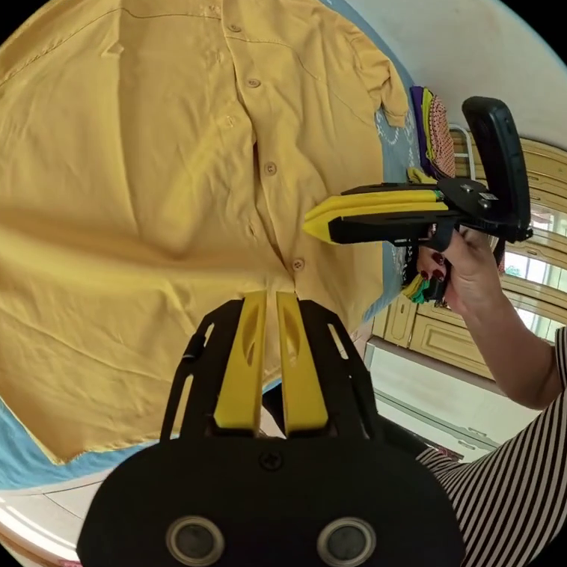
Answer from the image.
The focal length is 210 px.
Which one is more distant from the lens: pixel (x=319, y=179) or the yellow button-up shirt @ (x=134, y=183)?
pixel (x=319, y=179)
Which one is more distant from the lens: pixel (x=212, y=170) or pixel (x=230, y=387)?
pixel (x=212, y=170)
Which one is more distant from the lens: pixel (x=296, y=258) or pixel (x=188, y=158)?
pixel (x=296, y=258)
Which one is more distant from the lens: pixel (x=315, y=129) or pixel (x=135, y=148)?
pixel (x=315, y=129)
